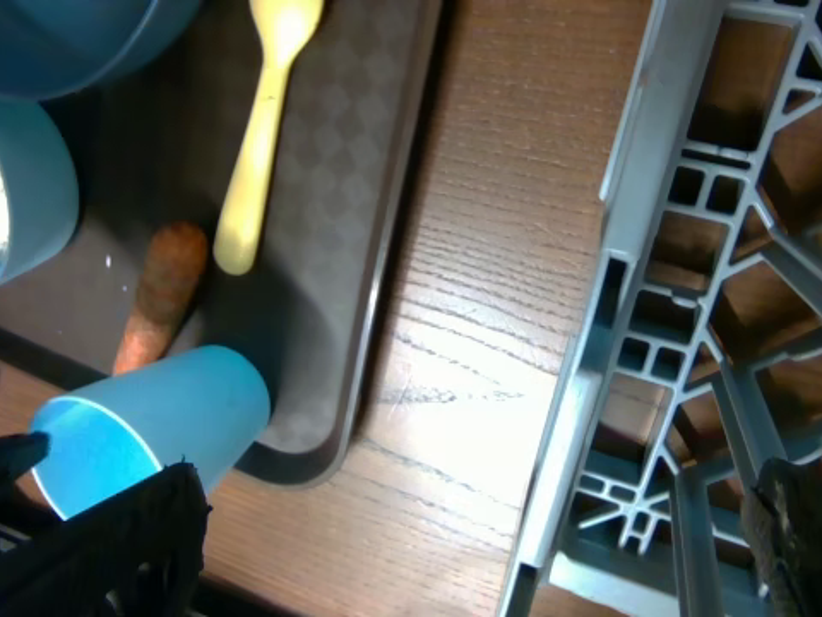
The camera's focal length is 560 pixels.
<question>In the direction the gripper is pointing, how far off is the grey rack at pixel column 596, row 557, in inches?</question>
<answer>approx. 4.1 inches</answer>
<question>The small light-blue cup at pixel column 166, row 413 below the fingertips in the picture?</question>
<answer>no</answer>
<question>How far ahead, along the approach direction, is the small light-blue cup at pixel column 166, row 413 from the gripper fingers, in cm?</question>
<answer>approx. 12.1 centimeters</answer>
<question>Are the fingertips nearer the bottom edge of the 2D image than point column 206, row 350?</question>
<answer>yes</answer>
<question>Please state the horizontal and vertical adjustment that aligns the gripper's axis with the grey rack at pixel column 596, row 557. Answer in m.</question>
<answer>right: 0.056 meters, then down: 0.130 meters</answer>
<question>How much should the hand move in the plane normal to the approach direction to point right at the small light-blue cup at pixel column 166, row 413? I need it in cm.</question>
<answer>left: 12.8 centimeters, then down: 6.7 centimeters</answer>
